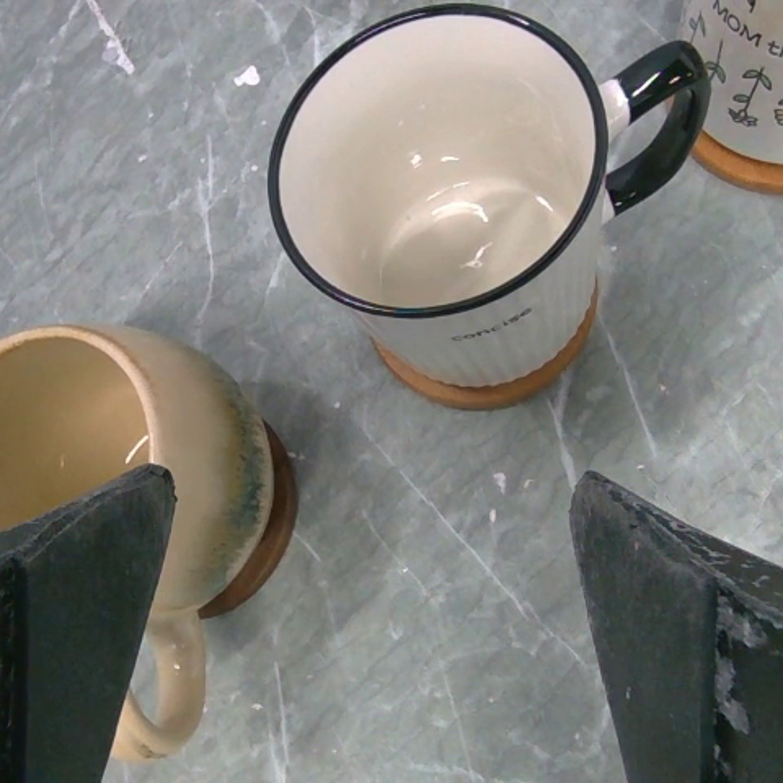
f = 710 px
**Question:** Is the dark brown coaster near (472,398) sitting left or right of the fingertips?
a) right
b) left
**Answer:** a

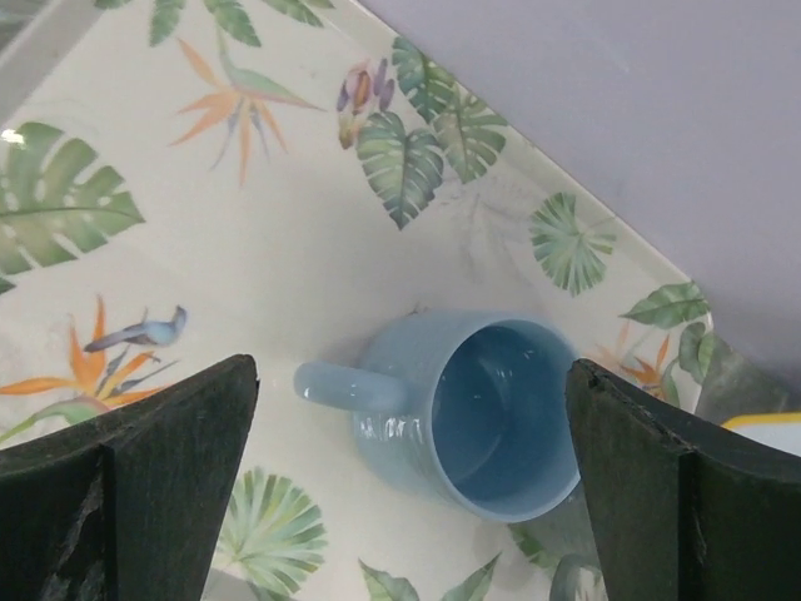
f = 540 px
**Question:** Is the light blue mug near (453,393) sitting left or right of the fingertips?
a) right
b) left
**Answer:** a

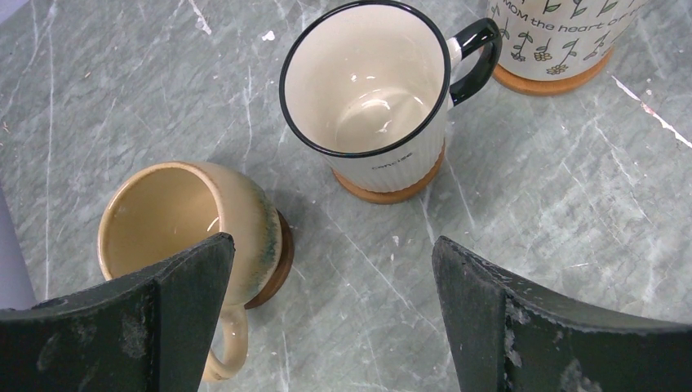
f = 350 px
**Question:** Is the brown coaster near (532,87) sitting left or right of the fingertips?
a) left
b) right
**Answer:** b

